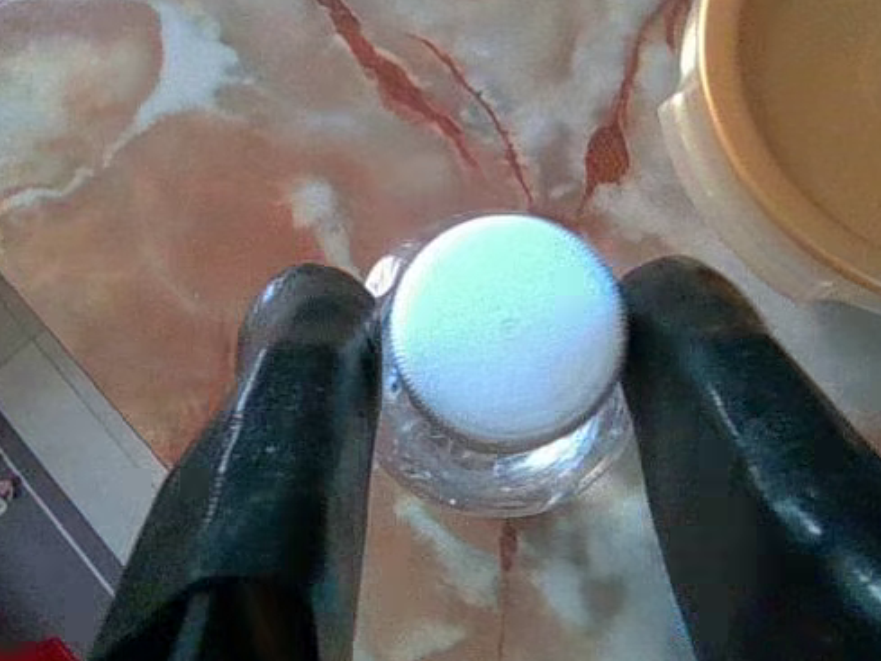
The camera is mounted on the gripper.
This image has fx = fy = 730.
Q: To pick up the white cap, how wide is it across? Write numbers in words.
A: three centimetres
Q: In three-dimensional space, how far apart are the bottle near [505, 420] and the white cap near [505, 321]? Write numbers in words.
A: one centimetre
Q: Find the distance between the bottle and the camera. Write numbers in words.
A: eight centimetres
